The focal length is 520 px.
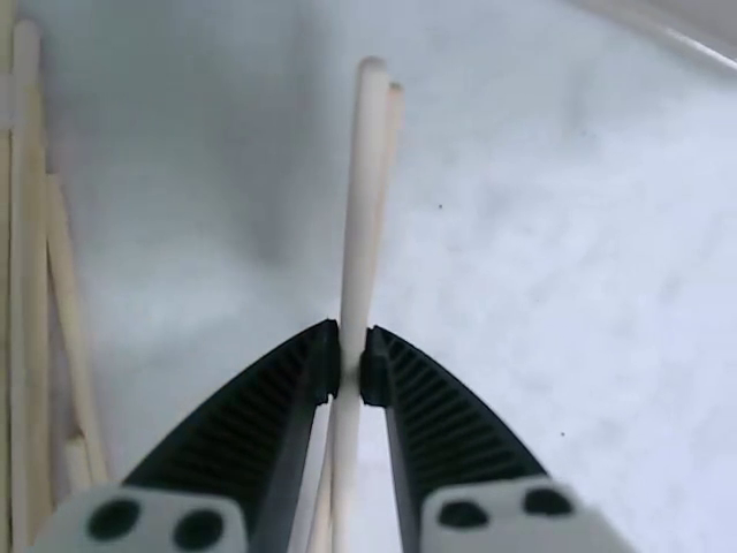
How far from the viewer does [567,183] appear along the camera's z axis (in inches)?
5.43

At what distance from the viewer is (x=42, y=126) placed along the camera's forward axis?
0.138 m

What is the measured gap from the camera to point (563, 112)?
134 millimetres

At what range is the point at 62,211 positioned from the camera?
14.3cm

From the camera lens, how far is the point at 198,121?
13.7 cm

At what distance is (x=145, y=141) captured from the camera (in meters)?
0.138

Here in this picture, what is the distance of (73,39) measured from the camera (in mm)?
133

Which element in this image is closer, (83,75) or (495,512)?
(495,512)

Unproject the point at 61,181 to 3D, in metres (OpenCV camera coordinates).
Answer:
(-0.081, -0.023, 0.141)

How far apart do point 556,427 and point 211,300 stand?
107 millimetres

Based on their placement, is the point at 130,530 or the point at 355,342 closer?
the point at 130,530

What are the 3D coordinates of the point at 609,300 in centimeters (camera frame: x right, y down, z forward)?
(6.8, 0.9, 14.5)

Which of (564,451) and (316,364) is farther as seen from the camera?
(564,451)

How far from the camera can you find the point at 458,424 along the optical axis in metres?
0.095

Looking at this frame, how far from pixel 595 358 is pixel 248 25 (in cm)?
12.9

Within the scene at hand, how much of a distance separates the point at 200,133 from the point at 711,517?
188mm

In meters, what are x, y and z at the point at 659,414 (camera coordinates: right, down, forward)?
(0.086, 0.042, 0.152)

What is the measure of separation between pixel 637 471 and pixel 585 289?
0.196 ft

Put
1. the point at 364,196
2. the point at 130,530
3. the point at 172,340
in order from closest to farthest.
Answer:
the point at 130,530 → the point at 364,196 → the point at 172,340

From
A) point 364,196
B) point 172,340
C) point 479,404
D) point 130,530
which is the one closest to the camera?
point 130,530

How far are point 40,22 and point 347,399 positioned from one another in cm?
12.4

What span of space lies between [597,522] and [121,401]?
13.3 centimetres

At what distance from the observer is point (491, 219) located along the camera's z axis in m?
0.141
